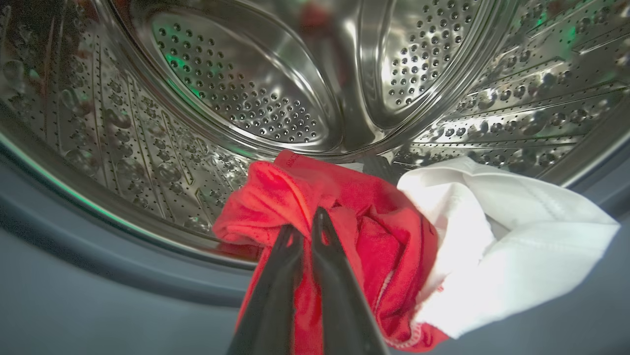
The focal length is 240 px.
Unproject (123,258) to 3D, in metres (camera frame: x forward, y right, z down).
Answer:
(0.116, -0.096, 0.043)

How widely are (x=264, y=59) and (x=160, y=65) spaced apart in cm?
13.8

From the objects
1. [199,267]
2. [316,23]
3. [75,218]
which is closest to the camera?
[75,218]

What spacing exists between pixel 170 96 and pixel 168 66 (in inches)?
1.54

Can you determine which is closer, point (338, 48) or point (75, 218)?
point (75, 218)

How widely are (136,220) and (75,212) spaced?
0.094 feet

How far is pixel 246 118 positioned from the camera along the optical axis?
1.229 ft

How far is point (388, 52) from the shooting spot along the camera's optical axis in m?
0.32

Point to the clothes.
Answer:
(384, 236)

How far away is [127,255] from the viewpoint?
118mm

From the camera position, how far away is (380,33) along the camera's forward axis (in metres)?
0.30

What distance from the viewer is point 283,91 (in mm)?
363

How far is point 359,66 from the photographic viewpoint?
329 millimetres

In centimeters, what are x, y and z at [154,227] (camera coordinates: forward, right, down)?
(14.0, -9.6, 3.3)

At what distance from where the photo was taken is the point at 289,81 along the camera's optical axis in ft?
1.17

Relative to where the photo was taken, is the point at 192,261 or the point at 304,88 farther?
the point at 304,88

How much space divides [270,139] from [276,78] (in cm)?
9.6

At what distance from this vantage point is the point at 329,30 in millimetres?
308
